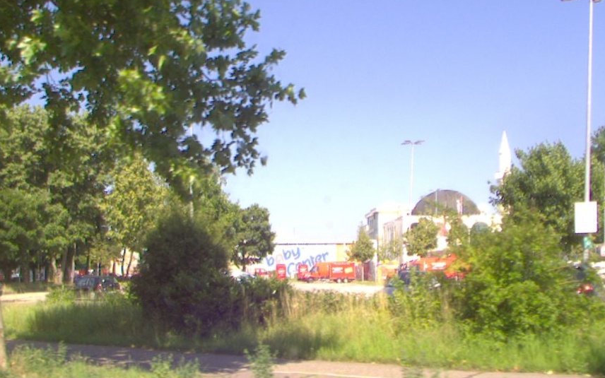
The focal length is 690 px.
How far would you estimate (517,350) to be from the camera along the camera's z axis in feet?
38.5

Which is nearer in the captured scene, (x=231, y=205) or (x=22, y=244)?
(x=231, y=205)

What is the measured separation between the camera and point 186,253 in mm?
17548

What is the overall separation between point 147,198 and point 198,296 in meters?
13.1

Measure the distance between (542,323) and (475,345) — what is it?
134 cm

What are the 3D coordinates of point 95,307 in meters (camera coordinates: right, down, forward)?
(-5.77, 3.15, 18.82)

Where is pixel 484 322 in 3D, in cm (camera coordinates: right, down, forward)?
(332, 236, 1268)

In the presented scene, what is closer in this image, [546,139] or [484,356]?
[484,356]

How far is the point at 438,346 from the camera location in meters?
12.2

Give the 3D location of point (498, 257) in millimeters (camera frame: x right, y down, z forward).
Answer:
(3644, 1244, 13057)

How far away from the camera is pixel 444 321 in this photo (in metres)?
14.5

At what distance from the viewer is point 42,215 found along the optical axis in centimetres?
6793

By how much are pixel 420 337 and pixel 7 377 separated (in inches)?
305

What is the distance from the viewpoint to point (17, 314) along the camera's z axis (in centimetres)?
1984

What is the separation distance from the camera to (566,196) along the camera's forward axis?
32.3m

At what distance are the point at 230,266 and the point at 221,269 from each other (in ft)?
0.82

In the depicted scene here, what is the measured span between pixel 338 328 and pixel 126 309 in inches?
266

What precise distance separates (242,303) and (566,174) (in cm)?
2215

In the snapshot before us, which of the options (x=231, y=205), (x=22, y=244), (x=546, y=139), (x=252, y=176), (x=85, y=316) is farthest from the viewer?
(x=22, y=244)

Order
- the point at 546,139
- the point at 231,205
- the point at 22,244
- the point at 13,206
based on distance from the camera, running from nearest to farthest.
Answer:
the point at 546,139 → the point at 231,205 → the point at 13,206 → the point at 22,244

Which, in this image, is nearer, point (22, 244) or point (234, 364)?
point (234, 364)

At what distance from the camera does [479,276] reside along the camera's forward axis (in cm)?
1301

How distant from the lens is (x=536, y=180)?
3277 cm
